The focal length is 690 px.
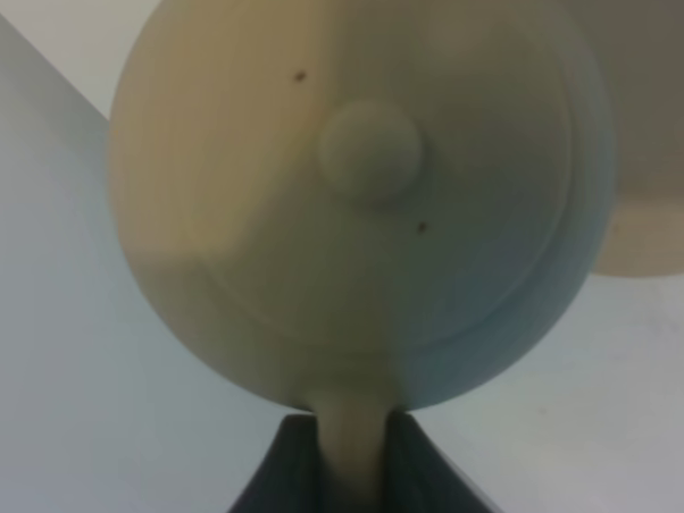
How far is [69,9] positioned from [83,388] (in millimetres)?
225

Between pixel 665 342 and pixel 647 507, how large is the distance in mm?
119

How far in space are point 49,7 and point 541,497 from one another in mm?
365

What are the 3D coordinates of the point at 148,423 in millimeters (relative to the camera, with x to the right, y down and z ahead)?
(-120, 103, 429)

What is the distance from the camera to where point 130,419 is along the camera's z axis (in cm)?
43.0

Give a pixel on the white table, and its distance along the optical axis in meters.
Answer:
(52, 372), 0.430 meters

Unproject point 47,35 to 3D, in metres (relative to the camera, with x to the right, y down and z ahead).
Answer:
(-0.153, -0.115, 0.360)

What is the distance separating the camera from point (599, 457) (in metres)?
0.327

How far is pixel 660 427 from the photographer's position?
291 millimetres

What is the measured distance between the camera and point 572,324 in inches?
10.78

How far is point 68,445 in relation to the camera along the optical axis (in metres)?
0.440

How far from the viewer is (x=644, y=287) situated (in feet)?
0.777

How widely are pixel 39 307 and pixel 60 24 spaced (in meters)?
0.171

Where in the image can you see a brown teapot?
(359, 190)

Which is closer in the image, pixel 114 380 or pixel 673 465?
pixel 673 465

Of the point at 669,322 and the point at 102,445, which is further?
the point at 102,445

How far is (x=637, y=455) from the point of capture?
309 mm

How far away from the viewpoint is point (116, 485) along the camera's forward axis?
44.2cm
